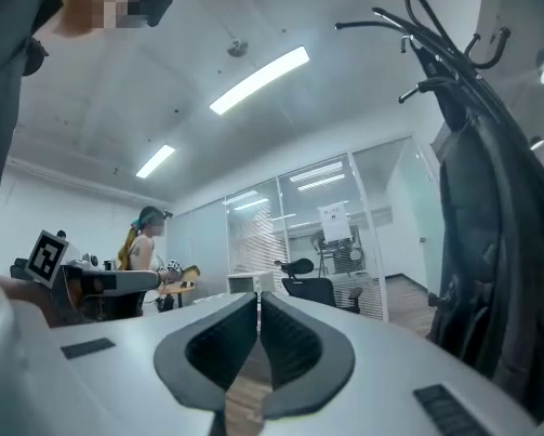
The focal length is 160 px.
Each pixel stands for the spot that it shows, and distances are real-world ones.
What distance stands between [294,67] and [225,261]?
2796 mm

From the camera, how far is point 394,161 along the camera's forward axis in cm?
179.6

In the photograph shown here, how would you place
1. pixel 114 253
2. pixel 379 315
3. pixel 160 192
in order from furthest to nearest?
pixel 160 192
pixel 114 253
pixel 379 315

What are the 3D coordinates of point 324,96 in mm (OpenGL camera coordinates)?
(826, 1826, -2099)

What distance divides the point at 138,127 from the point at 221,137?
1626 mm

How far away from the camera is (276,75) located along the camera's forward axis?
50.98 inches

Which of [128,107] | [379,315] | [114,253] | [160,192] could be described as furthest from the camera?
[160,192]

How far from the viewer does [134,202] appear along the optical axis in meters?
3.268

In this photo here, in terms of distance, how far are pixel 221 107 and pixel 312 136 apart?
1.381m

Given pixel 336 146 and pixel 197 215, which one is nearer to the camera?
pixel 336 146

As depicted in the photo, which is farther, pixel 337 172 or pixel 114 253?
pixel 114 253

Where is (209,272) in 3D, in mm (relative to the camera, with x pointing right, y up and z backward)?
(-1137, -996, -2796)

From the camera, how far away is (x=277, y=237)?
231.1 cm

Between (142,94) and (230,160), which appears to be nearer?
(142,94)

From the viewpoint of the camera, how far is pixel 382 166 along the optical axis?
1859mm

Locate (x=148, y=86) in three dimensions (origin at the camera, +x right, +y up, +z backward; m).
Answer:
(-1.814, 1.978, -1.650)

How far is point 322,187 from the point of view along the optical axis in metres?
2.144

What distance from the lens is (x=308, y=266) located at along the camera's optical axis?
1195mm

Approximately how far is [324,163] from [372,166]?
631 millimetres

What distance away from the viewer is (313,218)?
2131 mm

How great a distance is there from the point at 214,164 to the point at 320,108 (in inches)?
89.64

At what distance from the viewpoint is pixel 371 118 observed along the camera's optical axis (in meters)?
1.909

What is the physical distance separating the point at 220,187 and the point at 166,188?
6.862ft
